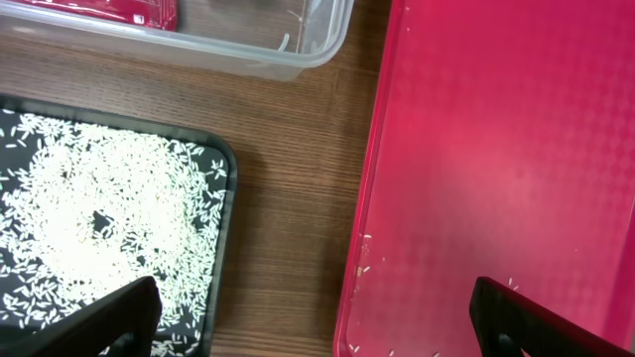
### Please give the horizontal and the vertical move that line up the jaws with the black tray seen at (18, 104).
Left by 198 millimetres; up by 24 millimetres.

### Please report the left/right offset of the red tray seen at (497, 189) from the gripper.
Right by 160 millimetres.

### please estimate depth for the red tray seen at (497, 189)
About 285 millimetres.

